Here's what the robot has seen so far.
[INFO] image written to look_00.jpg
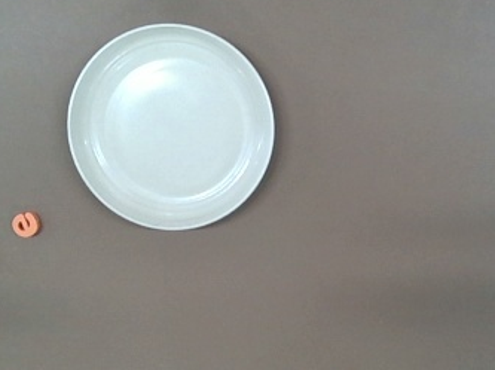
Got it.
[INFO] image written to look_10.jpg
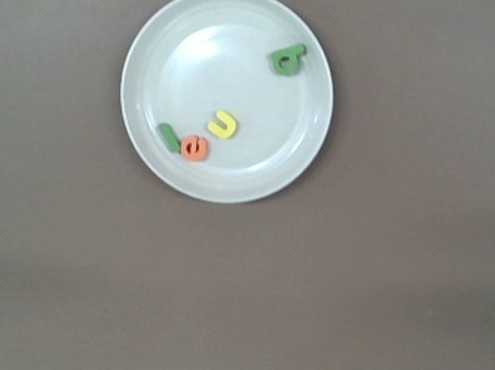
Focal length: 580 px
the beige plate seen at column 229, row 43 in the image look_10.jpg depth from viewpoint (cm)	54.5
